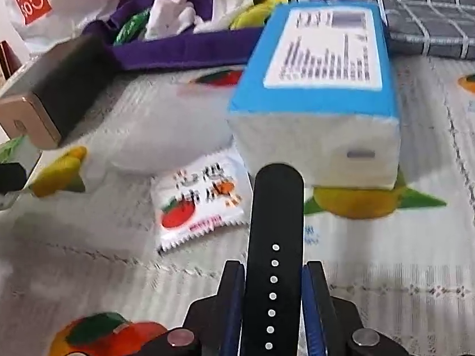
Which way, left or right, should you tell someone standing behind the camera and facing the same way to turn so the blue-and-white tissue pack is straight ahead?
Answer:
right
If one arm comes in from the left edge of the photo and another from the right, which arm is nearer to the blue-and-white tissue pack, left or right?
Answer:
right
